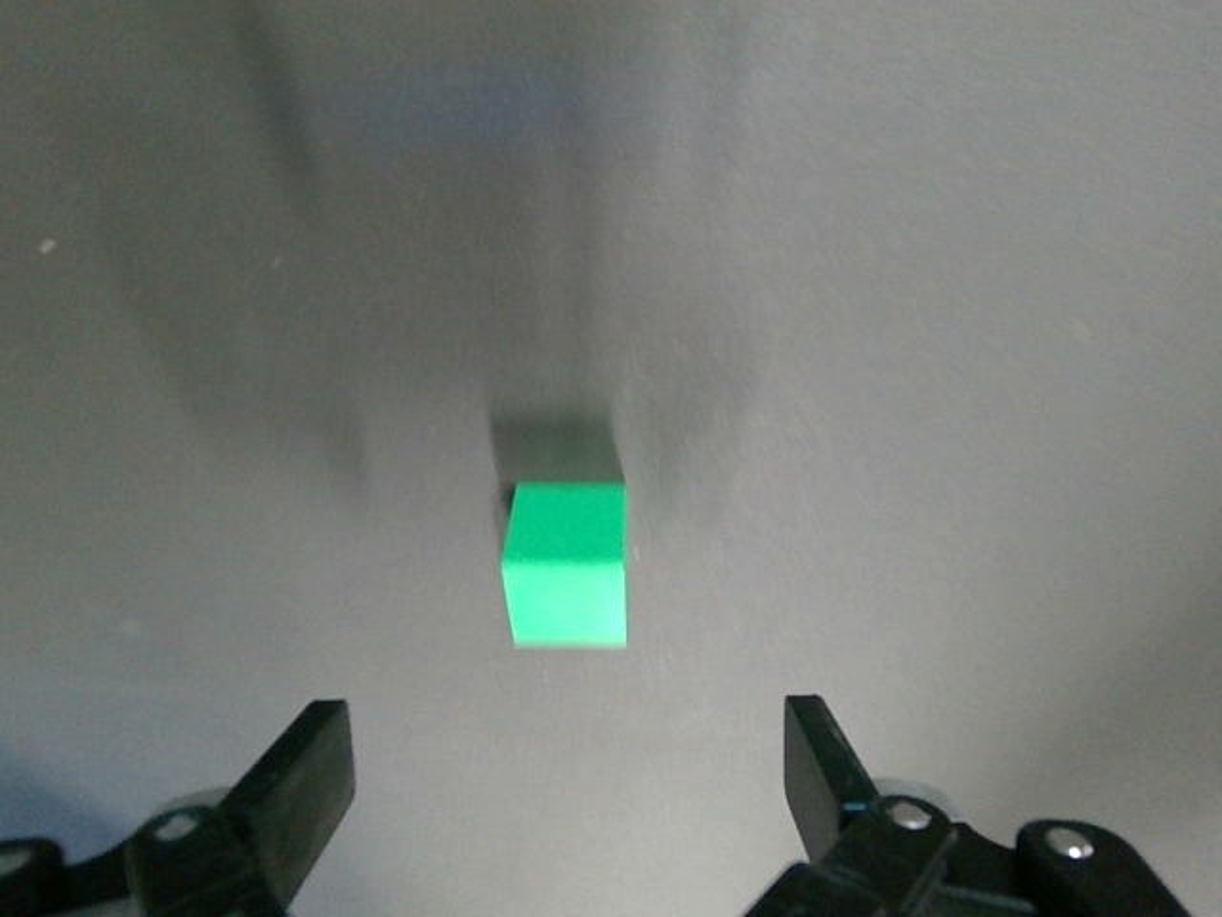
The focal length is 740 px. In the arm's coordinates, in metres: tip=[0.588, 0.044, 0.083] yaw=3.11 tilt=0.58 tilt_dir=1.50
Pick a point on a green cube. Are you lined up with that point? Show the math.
Green cube: pixel (566, 539)
Spot straight below the gripper: (583, 567)
Offset right in the image ≈ -0.005 m
Offset up in the image ≈ 0.003 m
Image right, in the arm's axes = (cos(yaw), sin(yaw)) = (cos(3.11), sin(3.11)) = (-1.000, 0.032)
Image up, in the arm's axes = (-sin(yaw), cos(yaw)) = (-0.032, -1.000)
Move = offset right · image right + offset up · image up = -0.005 · (-1.000, 0.032) + 0.003 · (-0.032, -1.000) = (0.005, -0.003) m
New position = tip + move = (0.588, 0.044) + (0.005, -0.003) = (0.593, 0.041) m
Length of the move = √(0.005² + (-0.003)²) = 0.006 m
Lined up (within 0.02 m)? 0.006 < 0.02, so yes
